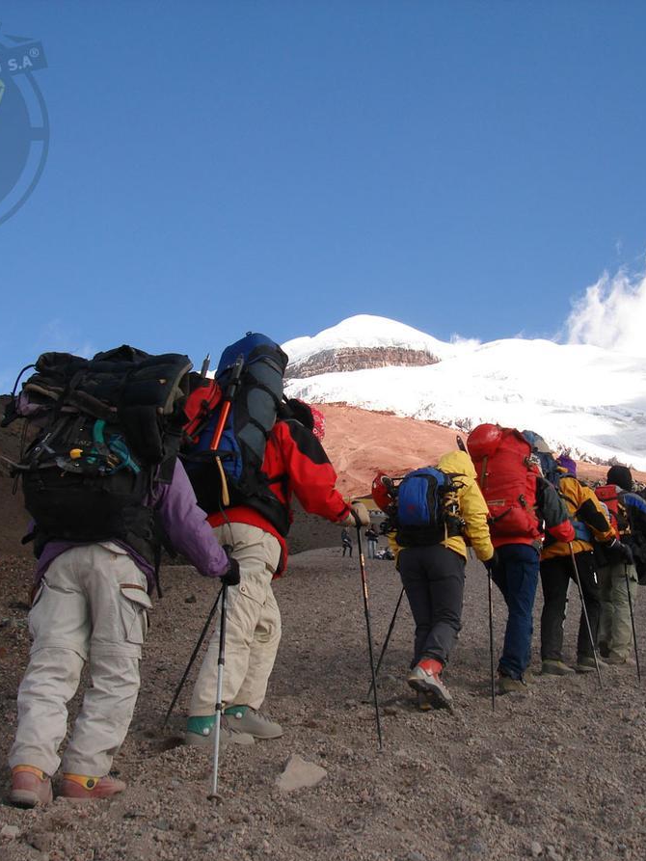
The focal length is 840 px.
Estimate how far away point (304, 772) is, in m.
4.277
